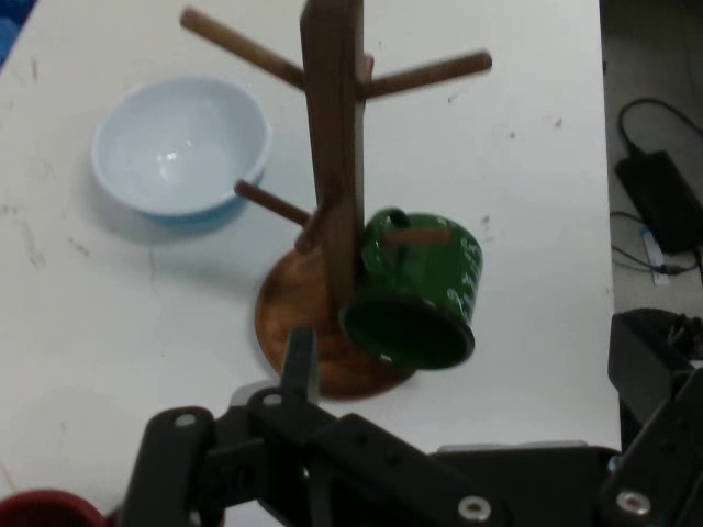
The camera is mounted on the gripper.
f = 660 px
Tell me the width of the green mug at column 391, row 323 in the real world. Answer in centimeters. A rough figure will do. From the image, the width of the green mug at column 391, row 323 is estimated at 8 cm.
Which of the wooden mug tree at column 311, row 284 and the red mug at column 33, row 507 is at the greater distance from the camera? Between the wooden mug tree at column 311, row 284 and the red mug at column 33, row 507, the object deeper in the scene is the wooden mug tree.
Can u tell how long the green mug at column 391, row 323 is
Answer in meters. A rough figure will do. The estimate for the length of the green mug at column 391, row 323 is 0.11 m.
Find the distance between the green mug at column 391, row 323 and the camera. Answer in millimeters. From the lens, the green mug at column 391, row 323 is about 500 mm away.
